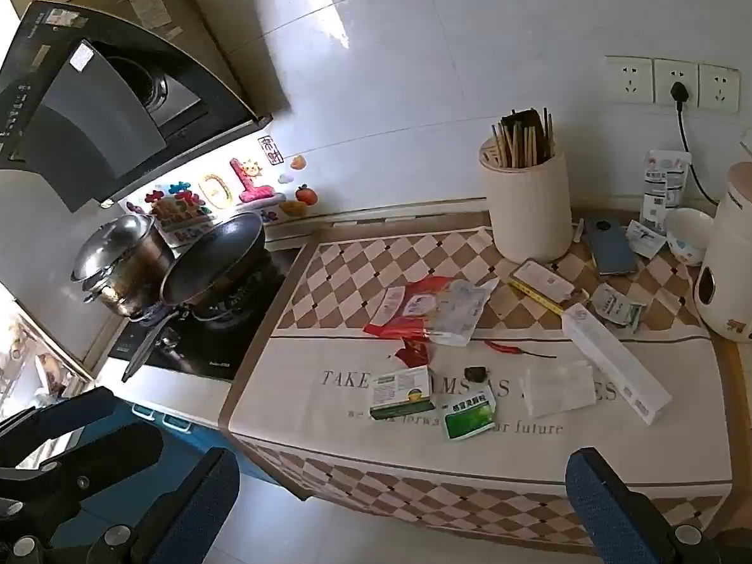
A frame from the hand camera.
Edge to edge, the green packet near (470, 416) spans 8.0 centimetres.
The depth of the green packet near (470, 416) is 53.8 centimetres.
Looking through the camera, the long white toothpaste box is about 50.3 centimetres away.
